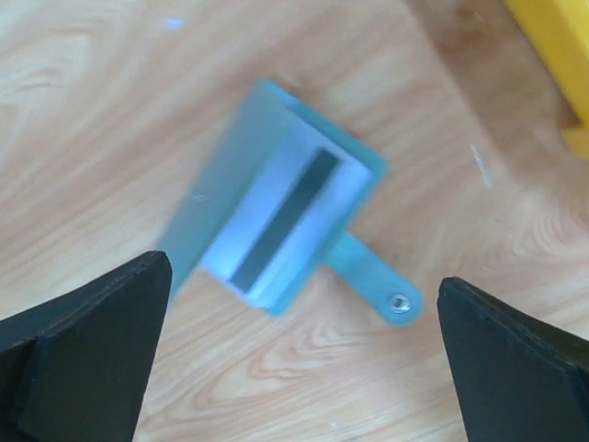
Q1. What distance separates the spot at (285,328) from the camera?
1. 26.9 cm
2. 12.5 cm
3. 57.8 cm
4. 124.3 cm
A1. 1. 26.9 cm

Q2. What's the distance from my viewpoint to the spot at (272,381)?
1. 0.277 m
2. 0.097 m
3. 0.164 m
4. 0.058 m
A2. 1. 0.277 m

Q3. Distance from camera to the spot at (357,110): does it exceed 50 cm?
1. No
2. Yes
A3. 1. No

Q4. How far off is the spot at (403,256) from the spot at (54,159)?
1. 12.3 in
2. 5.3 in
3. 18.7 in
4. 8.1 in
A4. 4. 8.1 in

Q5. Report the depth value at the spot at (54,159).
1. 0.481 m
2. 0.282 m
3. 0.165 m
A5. 2. 0.282 m

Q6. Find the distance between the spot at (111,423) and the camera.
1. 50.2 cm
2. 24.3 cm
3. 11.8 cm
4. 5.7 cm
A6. 3. 11.8 cm

